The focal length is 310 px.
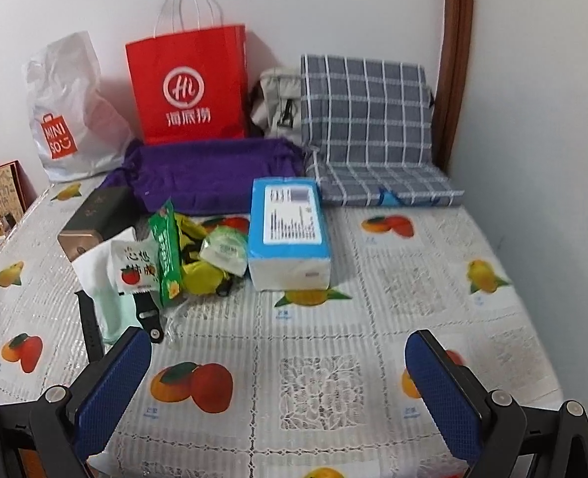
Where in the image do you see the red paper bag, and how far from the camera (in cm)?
[188,87], 52.9 cm

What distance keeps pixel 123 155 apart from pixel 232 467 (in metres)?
0.624

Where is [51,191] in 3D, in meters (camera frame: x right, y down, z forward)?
(-0.560, -0.114, 0.540)

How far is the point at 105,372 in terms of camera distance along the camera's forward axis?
7.0 cm

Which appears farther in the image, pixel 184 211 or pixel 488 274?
pixel 184 211

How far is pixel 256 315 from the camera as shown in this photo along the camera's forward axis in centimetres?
32.7

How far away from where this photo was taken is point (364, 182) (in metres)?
0.496

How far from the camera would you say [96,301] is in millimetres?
284

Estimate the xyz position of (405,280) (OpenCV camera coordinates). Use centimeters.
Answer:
(14.2, 5.2, 37.1)

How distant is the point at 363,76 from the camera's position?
1.699 ft

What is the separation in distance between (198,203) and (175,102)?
0.265m

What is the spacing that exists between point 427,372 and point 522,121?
0.587 meters

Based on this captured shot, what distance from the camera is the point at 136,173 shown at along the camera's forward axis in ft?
1.787

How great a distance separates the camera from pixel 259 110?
1.979ft

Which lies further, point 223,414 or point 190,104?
point 190,104

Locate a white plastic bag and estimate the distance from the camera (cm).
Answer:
[74,114], 45.0 cm

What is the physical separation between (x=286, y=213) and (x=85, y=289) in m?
0.255

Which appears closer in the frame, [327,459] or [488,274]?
[327,459]

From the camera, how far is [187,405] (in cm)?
24.5
